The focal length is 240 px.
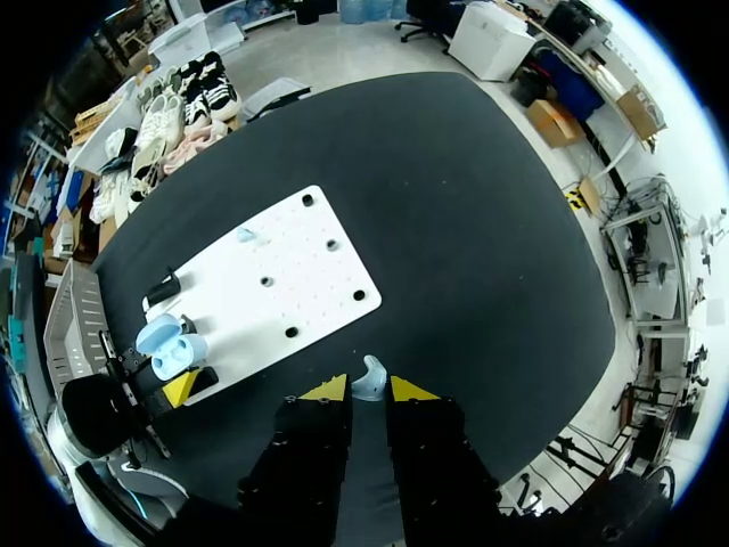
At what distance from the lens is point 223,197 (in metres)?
0.257

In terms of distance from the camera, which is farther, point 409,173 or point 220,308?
point 409,173

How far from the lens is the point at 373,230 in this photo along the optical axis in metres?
0.268

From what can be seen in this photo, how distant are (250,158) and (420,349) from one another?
1.082 ft

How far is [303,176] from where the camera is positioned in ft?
0.880

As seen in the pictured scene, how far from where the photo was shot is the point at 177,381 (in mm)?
132

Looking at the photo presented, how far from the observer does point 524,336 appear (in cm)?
27.4

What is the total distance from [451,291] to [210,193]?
1.113 feet

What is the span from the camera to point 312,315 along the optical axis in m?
0.245

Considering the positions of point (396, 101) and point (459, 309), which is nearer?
point (459, 309)

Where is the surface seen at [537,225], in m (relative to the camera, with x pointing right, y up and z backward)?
(0.253, 0.093, -0.292)

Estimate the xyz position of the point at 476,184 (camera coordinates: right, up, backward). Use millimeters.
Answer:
(148, 141, -288)

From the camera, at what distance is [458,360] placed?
0.263 metres

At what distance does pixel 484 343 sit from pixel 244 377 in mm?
289

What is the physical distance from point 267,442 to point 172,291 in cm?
21.8

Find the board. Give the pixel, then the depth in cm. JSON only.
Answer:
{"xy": [299, 299], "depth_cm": 24.5}

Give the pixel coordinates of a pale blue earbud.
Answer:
[370,377]

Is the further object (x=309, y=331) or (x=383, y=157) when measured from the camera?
(x=383, y=157)

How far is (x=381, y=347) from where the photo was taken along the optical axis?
0.843 feet
